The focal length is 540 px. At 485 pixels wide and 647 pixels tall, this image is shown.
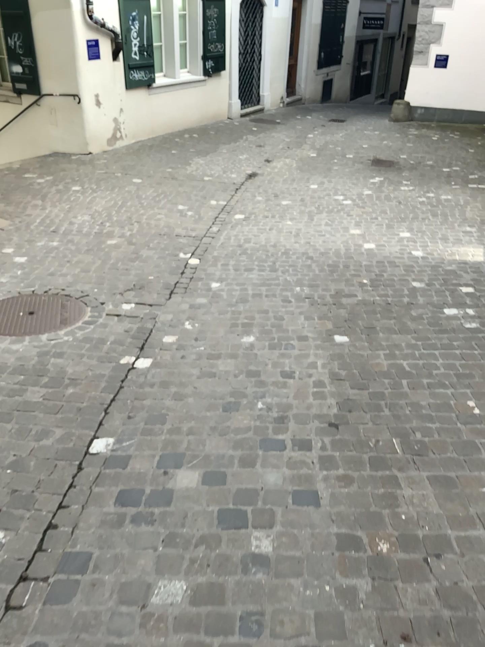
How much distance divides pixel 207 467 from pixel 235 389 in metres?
0.64

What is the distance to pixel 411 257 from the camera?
464 cm

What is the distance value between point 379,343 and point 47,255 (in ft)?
9.90

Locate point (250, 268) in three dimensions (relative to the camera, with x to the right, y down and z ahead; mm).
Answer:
(71, -403, 4488)

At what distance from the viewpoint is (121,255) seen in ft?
15.6

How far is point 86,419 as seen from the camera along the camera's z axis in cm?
255

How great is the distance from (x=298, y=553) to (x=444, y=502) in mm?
610

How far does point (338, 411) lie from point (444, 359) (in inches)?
33.8

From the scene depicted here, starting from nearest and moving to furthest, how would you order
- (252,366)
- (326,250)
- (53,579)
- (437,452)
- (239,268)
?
(53,579) < (437,452) < (252,366) < (239,268) < (326,250)

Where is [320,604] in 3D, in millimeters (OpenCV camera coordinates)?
(238, 862, 1621)

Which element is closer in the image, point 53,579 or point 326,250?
point 53,579

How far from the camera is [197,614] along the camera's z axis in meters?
1.60

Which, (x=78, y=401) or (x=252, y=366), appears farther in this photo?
(x=252, y=366)

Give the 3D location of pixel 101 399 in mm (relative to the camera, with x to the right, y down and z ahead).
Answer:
(-704, 415, 2711)

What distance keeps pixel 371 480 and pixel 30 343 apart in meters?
2.14

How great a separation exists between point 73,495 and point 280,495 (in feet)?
2.61

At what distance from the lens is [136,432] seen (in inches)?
97.3

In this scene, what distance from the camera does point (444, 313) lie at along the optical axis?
11.9ft

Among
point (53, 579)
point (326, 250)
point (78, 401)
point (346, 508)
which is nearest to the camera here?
point (53, 579)

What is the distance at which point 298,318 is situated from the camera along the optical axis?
142 inches

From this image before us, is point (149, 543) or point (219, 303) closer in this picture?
point (149, 543)

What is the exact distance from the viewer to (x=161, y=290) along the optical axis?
4.07m

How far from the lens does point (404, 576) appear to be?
5.61 feet
